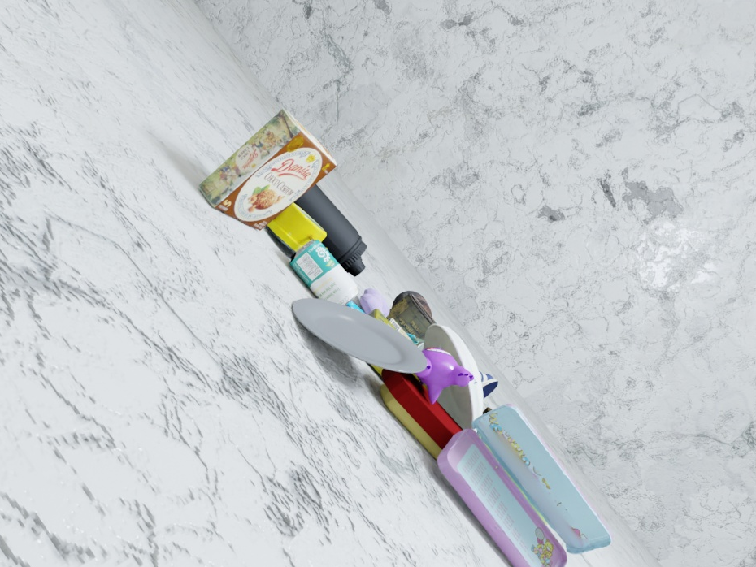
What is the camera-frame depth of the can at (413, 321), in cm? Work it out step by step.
Opposite edges: (397, 295), (433, 324)
True span parallel to the image plane: about 8.8 cm
Apparent span = sqrt((433 - 397)^2 + (324 - 295)^2) = 46 px
Focal length: about 750 px
Distance from the camera = focal length * true span / apparent span = 750 * 8.8 / 46 = 143.5 cm
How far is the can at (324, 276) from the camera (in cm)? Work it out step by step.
Opposite edges: (299, 249), (349, 302)
True span parallel to the image plane: about 10.3 cm
Apparent span = sqrt((349 - 299)^2 + (302 - 249)^2) = 73 px
Distance from the camera = focal length * true span / apparent span = 750 * 10.3 / 73 = 105.8 cm
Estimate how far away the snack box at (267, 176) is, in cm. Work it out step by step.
Opposite edges: (224, 213), (310, 133)
True span parallel to the image plane: about 15.3 cm
Apparent span = sqrt((310 - 224)^2 + (213 - 133)^2) = 117 px
Distance from the camera = focal length * true span / apparent span = 750 * 15.3 / 117 = 98.1 cm
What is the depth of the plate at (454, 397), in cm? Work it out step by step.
Opposite edges: (443, 325), (469, 428)
True span parallel to the image plane: about 15.4 cm
Apparent span = sqrt((469 - 443)^2 + (428 - 325)^2) = 106 px
Distance from the camera = focal length * true span / apparent span = 750 * 15.4 / 106 = 109.0 cm
